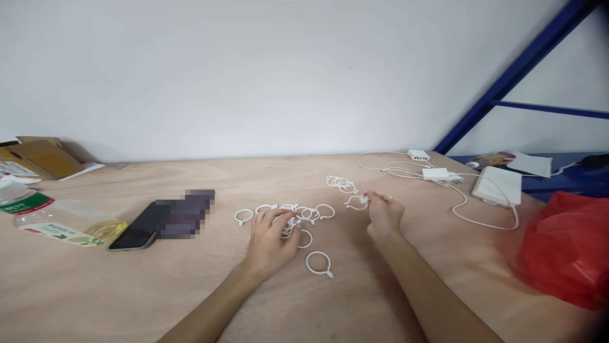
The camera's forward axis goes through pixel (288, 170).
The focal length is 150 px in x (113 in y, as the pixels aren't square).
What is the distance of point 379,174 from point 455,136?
17.11 inches

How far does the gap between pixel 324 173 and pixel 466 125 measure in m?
0.61

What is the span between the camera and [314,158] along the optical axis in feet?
2.01

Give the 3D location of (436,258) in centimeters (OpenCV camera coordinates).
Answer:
(27.1, 21.4, 26.9)

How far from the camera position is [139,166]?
593 millimetres

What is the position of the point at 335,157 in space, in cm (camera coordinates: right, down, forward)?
(20.0, -7.2, 62.0)

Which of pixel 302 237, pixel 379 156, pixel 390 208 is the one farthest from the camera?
pixel 379 156

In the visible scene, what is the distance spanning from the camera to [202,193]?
405 millimetres

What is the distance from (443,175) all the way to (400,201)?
0.657 feet

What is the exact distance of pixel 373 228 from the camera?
26.6cm

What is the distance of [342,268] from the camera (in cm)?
25.8

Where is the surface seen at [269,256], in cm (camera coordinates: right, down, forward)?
(-2.9, 17.5, 22.5)

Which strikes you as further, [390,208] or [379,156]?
[379,156]

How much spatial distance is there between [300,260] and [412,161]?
2.000ft

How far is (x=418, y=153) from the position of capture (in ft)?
1.95

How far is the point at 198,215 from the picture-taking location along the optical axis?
396 millimetres

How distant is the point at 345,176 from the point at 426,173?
9.74 inches

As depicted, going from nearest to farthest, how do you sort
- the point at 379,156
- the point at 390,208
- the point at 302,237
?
the point at 390,208 < the point at 302,237 < the point at 379,156

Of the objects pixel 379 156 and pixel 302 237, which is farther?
pixel 379 156

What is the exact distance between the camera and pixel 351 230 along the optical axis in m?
0.32

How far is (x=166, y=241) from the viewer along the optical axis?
317mm

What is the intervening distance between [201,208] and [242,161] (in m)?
0.29
